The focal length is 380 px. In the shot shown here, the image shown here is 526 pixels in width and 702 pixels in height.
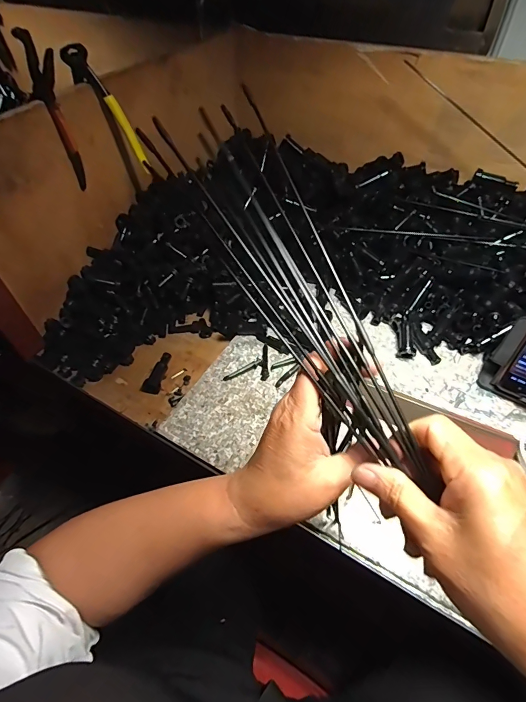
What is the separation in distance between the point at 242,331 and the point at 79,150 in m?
0.33

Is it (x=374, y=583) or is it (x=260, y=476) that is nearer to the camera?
(x=260, y=476)

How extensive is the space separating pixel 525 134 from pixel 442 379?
387 mm

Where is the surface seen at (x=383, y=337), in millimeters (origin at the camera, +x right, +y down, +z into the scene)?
(181, -20, 572)

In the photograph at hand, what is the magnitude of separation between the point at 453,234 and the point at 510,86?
20.8 cm

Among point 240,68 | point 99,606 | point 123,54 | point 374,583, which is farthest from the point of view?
point 123,54

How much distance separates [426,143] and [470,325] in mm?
348

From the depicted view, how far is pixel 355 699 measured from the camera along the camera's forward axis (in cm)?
49.9

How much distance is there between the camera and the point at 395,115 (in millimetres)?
663

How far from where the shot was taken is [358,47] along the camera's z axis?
0.62 m

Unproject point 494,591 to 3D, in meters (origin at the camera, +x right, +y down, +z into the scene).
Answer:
(0.102, 0.106, 0.167)

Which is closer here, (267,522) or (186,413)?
(267,522)

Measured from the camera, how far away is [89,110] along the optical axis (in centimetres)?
50.4

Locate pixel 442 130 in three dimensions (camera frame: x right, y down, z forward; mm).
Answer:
(294, -360, 622)

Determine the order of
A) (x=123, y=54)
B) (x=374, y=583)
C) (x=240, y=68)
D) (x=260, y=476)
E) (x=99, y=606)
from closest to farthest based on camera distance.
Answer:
1. (x=260, y=476)
2. (x=99, y=606)
3. (x=374, y=583)
4. (x=240, y=68)
5. (x=123, y=54)

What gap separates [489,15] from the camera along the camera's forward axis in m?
0.58

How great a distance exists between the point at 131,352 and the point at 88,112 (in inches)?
13.01

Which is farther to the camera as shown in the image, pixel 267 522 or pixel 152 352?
pixel 152 352

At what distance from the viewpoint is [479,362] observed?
53.7 centimetres

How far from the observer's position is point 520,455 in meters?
0.43

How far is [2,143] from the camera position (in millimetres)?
428

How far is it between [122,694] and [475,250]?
64.2 cm

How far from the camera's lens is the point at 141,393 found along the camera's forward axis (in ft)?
1.79
